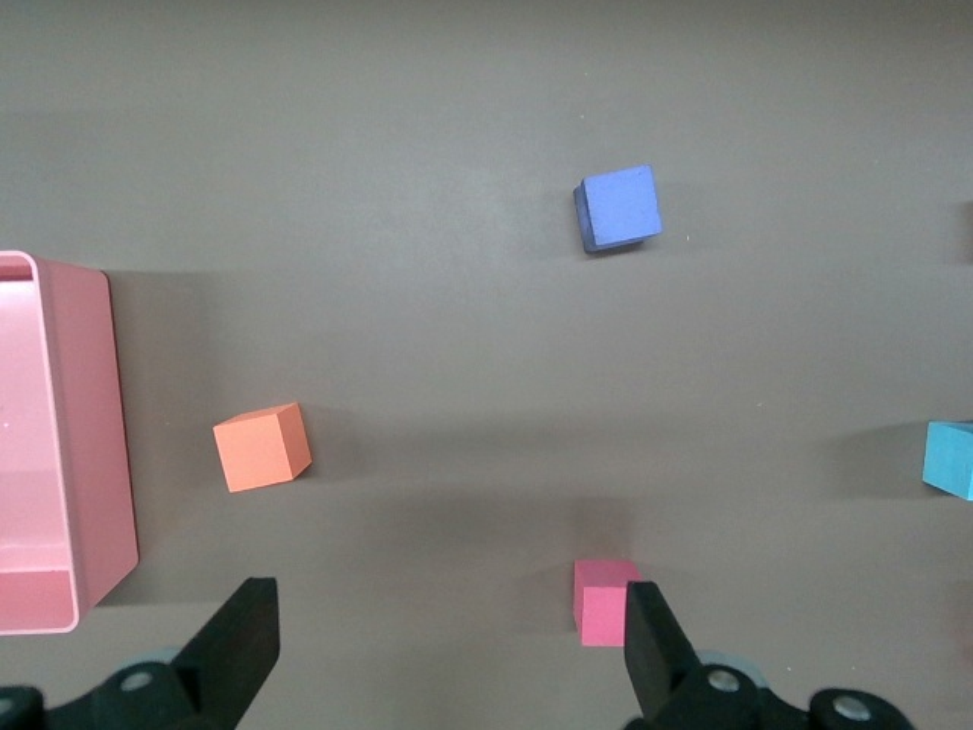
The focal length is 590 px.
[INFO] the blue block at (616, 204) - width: 2.8 inches.
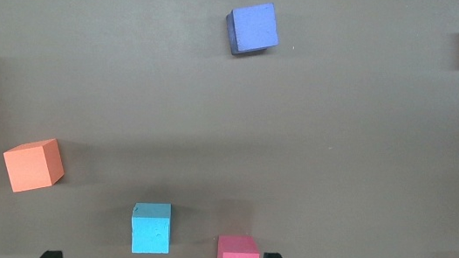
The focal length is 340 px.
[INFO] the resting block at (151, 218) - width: 2.2 inches.
